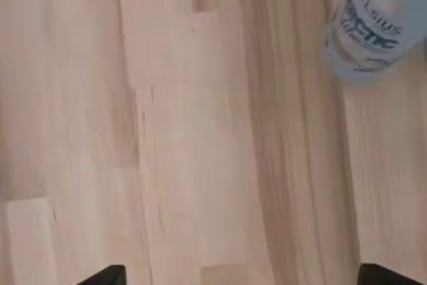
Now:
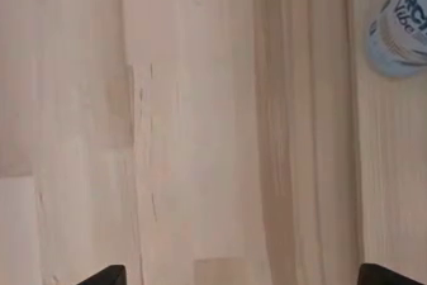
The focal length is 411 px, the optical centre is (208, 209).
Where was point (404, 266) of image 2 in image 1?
[399, 263]
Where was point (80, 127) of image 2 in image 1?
[88, 148]
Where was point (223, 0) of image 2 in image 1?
[215, 25]
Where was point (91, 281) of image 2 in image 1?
on the gripper
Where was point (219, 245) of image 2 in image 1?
[224, 252]
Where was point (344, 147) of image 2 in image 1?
[335, 154]
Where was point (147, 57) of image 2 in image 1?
[148, 81]
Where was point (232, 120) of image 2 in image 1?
[229, 135]
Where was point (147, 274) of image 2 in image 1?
[157, 283]
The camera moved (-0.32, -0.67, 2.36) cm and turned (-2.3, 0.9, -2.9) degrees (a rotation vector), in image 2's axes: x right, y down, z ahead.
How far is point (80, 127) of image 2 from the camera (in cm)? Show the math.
Match in image 1: (88, 148)
Lens distortion: small
Corrected for the turn = (88, 148) rotated by (2.3, -0.9, 2.9) degrees = (84, 124)
Shift in x = 84 - 80 = 4 px, too small to triangulate
Depth ≈ 36.5 cm
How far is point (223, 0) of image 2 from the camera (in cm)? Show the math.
Match in image 1: (215, 25)
Lens distortion: small
Corrected for the turn = (215, 25) rotated by (2.3, -0.9, 2.9) degrees = (219, 5)
Shift in y = 5 - 0 = 5 px, too small to triangulate
Depth ≈ 36.0 cm
